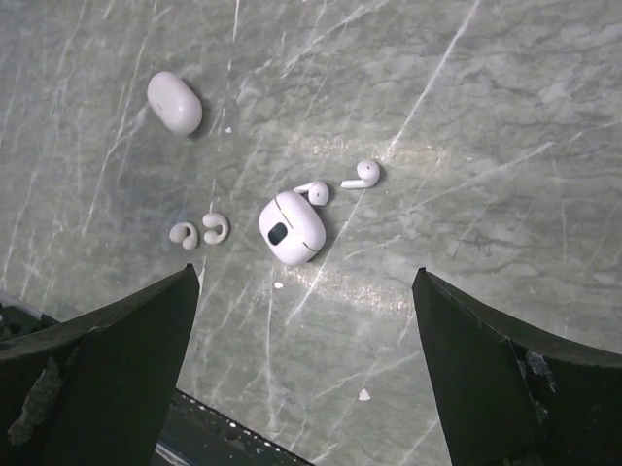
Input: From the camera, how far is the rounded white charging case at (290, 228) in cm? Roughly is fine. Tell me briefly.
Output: I'd say 28 centimeters.
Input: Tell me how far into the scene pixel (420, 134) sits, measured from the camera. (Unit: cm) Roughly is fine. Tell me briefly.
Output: Somewhere near 26 centimeters.
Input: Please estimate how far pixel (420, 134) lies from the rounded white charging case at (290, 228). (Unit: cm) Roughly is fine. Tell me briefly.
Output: approx 11 centimeters
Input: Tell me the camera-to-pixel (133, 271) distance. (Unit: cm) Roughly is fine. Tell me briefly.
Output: It's 40 centimeters away.
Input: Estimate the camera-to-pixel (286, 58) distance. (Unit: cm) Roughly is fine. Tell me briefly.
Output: Its depth is about 31 centimeters.
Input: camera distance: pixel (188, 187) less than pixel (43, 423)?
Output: no
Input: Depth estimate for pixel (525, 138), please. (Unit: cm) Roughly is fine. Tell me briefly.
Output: It's 23 centimeters away.
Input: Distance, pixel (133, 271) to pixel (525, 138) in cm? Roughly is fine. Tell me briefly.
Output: That's roughly 38 centimeters.
